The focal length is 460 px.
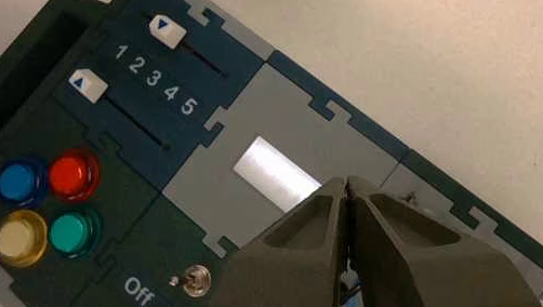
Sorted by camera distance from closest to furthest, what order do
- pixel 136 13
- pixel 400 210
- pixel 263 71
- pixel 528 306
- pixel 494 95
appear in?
pixel 528 306 < pixel 400 210 < pixel 263 71 < pixel 136 13 < pixel 494 95

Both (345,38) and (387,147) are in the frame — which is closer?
(387,147)

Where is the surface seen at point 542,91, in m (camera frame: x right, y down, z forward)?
(0.200, -0.045, 0.319)

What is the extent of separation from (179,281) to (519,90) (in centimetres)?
26.8

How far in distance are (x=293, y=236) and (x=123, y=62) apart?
23.2 cm

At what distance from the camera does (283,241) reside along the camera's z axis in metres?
0.094

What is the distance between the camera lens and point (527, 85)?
0.321 m

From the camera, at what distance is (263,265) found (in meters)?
0.083

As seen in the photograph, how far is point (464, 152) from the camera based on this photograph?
32.5 centimetres

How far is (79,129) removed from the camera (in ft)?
0.963

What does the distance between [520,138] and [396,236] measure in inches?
10.88

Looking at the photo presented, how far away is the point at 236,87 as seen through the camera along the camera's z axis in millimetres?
277

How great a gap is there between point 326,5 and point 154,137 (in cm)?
17.6

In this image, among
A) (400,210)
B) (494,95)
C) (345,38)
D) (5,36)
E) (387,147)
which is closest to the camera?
(400,210)

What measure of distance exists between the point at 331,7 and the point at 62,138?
0.710ft

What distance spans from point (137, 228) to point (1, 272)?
0.282ft

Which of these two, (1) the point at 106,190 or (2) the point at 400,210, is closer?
(2) the point at 400,210

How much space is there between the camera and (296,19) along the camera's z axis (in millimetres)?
364

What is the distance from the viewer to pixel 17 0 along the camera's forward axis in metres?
0.420

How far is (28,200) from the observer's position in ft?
0.956

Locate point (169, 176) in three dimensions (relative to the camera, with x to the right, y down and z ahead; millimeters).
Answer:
(-59, 13, 279)

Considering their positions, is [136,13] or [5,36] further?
[5,36]

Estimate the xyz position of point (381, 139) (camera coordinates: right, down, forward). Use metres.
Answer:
(0.062, -0.008, 0.256)
